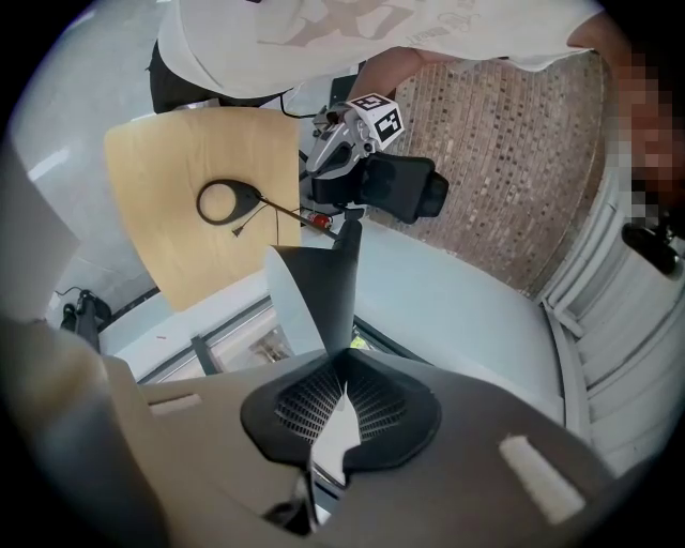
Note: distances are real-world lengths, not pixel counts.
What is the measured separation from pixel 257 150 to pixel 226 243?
1.100 feet

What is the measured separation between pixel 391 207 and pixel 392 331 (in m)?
0.95

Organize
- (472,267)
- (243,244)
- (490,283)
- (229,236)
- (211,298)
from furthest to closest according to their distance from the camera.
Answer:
(472,267)
(490,283)
(211,298)
(243,244)
(229,236)

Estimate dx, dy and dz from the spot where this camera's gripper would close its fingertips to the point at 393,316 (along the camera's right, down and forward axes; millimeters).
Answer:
(300, 236, 835)

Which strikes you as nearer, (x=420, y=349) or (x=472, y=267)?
(x=420, y=349)

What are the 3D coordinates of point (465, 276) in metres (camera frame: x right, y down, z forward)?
(1.113, 0.074, 1.303)

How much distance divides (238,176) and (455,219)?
1755mm

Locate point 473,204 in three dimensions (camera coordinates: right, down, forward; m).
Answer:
(1.204, -0.599, 1.225)

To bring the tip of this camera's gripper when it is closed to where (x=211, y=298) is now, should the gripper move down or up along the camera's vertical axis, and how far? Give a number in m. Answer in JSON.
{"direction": "down", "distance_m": 0.141}

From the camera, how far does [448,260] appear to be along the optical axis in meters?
1.49

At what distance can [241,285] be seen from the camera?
1044mm

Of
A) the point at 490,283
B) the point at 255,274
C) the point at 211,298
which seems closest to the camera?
the point at 211,298

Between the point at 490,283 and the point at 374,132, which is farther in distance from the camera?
the point at 490,283

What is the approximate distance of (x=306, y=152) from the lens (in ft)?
4.21

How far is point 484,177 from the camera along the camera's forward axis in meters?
1.05

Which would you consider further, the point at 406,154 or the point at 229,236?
the point at 406,154

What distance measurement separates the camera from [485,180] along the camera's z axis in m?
1.06

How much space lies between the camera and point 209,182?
0.36 metres

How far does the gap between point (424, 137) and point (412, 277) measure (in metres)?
1.34

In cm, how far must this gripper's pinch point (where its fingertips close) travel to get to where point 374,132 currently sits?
32.0

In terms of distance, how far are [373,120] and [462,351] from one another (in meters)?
1.09

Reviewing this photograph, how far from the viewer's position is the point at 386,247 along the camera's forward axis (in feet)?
5.06

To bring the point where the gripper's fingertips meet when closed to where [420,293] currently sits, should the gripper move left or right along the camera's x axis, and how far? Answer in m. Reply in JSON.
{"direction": "right", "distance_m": 0.543}

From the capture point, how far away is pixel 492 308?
1012 mm

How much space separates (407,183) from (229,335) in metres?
1.80

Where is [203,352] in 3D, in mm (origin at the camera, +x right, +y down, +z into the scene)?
(-897, 534, 764)

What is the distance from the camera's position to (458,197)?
1.28 metres
